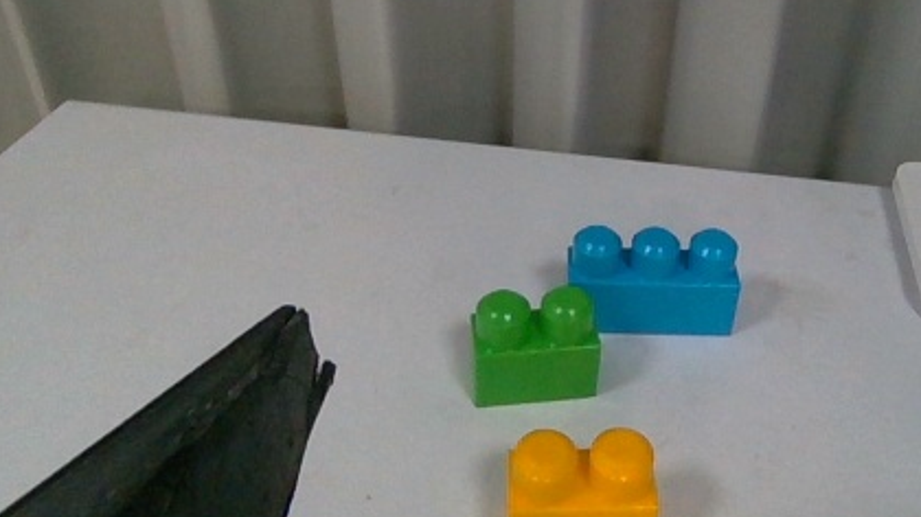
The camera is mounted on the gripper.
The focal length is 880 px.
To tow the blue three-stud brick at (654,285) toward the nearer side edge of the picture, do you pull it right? Yes
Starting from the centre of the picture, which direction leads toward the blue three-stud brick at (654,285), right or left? Right
